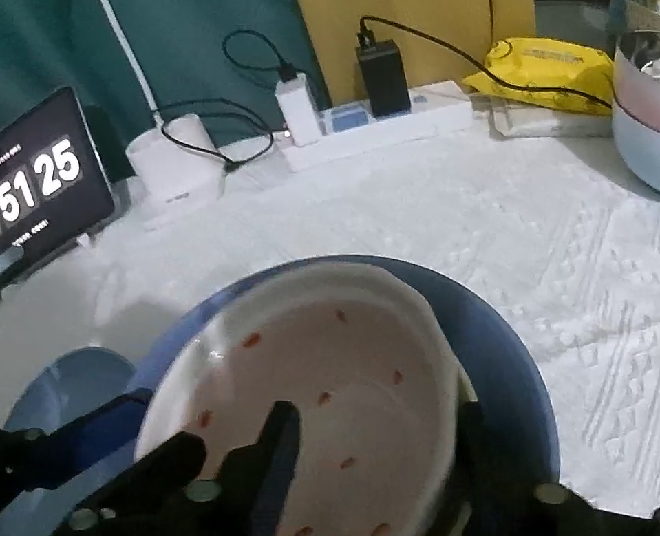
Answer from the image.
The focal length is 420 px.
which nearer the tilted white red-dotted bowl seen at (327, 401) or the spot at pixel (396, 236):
The tilted white red-dotted bowl seen at (327, 401)
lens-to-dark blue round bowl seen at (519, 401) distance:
116 millimetres
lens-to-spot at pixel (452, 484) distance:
91 millimetres
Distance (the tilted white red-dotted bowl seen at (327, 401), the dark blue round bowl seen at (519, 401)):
79 millimetres
